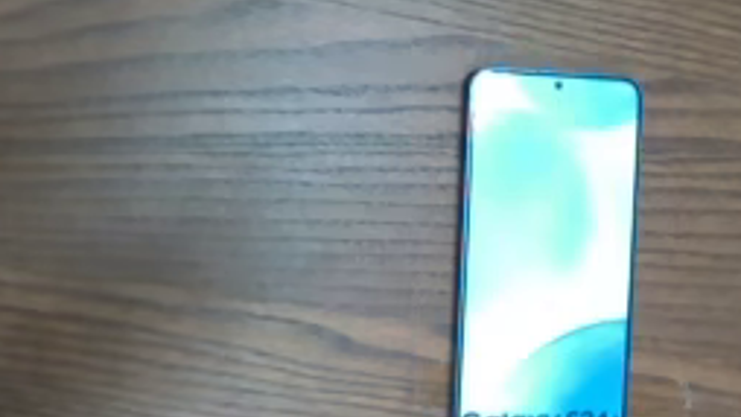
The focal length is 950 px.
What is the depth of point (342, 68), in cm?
37.7
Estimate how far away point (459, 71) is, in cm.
38.7
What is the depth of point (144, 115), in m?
0.363
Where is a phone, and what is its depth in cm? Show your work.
Location: (555, 123)
Opposite edges: (462, 259), (631, 267)
Size in the image = √((631 − 462)² + (267 − 259)²) = 169 px
Physical size ≈ 7.3 cm
Distance from the camera = focal length × physical size ÷ size in the image = 950 × 7.3 ÷ 169 = 41.0 cm
